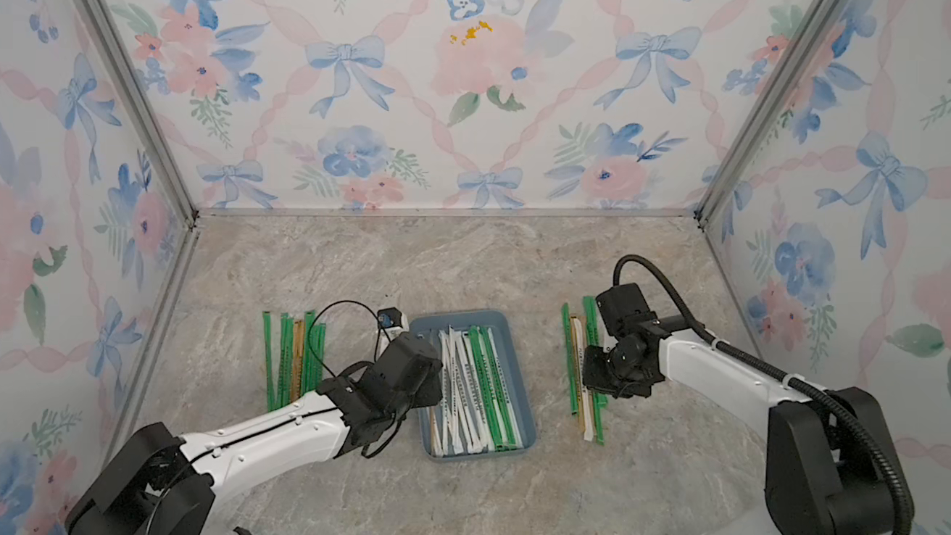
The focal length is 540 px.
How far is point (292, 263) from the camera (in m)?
1.146
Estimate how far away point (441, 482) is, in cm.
86.4
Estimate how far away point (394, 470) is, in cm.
87.5
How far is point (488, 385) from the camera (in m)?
0.953
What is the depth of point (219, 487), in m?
0.454
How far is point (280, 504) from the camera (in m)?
0.841
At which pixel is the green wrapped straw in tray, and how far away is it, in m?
(481, 346), 1.005 m
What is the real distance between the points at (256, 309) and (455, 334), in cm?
39.6
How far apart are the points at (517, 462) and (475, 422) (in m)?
0.091
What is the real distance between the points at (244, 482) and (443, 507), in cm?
43.9
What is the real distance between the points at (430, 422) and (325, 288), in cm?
35.7
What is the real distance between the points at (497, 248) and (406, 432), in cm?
45.8
